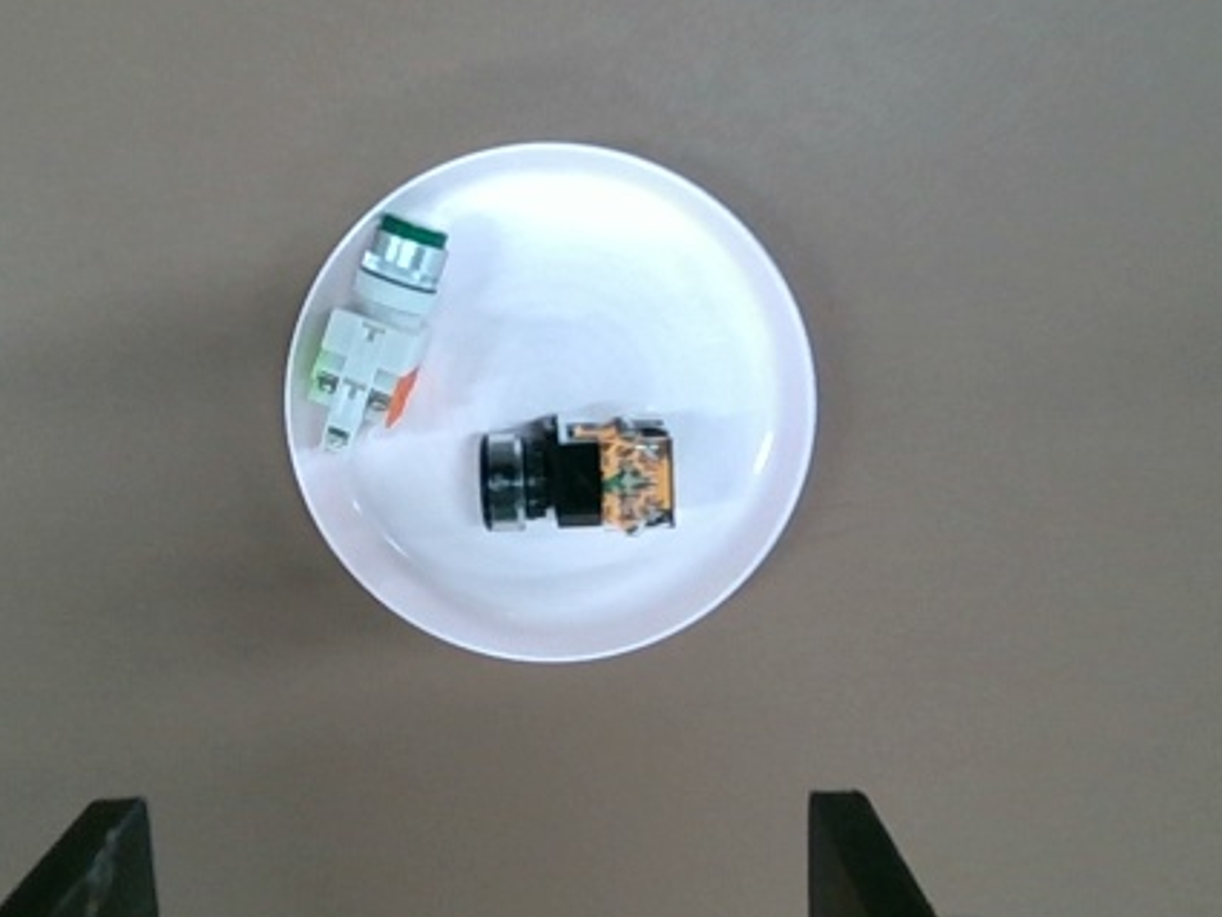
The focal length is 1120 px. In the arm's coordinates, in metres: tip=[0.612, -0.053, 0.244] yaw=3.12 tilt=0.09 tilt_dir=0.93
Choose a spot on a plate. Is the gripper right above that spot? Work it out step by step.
Plate: at (608, 291)
Going straight down, the gripper lands at: (546, 465)
Error right in the picture ≈ 0.022 m
Error up in the picture ≈ 0.056 m
Picture right, in the arm's axes = (cos(yaw), sin(yaw)) = (cos(3.12), sin(3.12)) = (-1.000, 0.022)
Picture up, in the arm's axes = (-sin(yaw), cos(yaw)) = (-0.022, -1.000)
Move = error right · picture right + error up · picture up = 0.022 · (-1.000, 0.022) + 0.056 · (-0.022, -1.000) = (-0.023, -0.056) m
Target = tip + move = (0.612, -0.053) + (-0.023, -0.056) = (0.589, -0.109) m
Distance to move = √((-0.023)² + (-0.056)²) = 0.061 m
Lined up (within 0.02 m)? 0.061 ≥ 0.02, so no
